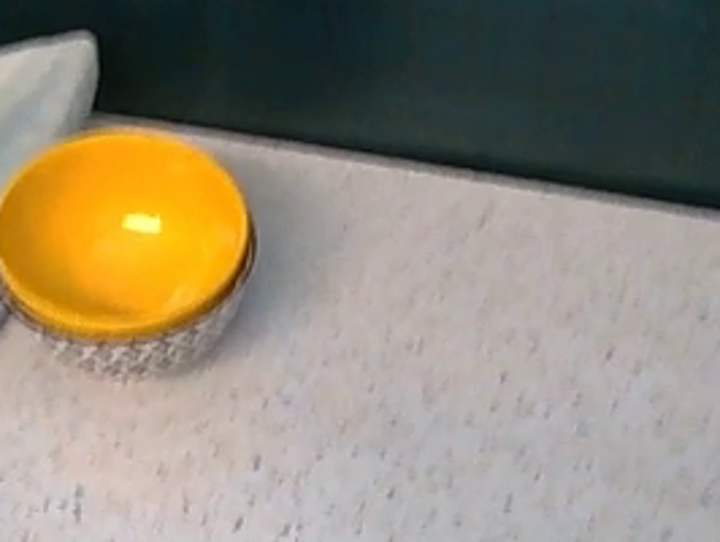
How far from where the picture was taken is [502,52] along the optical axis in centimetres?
55.8

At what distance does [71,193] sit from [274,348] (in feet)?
0.393

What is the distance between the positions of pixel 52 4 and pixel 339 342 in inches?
10.42

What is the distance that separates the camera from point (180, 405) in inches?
19.02

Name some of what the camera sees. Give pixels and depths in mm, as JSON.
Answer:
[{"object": "orange bowl", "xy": [120, 228], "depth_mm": 486}]

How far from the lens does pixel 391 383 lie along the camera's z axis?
0.495m

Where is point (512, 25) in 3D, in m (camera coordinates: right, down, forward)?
(0.075, -0.121, 0.547)

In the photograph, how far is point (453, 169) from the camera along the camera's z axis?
609 mm

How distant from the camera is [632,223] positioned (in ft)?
1.886

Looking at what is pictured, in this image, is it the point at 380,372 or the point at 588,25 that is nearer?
the point at 380,372

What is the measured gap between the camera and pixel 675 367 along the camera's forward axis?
1.654 feet

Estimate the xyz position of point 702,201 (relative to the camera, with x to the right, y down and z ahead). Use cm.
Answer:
(18.2, -3.6, 58.8)

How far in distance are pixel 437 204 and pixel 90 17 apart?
0.731 feet

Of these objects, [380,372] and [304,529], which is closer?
[304,529]

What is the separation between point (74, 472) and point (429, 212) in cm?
23.8

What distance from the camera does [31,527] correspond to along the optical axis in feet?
1.424

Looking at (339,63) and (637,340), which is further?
(339,63)

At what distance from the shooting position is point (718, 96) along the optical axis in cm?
54.6
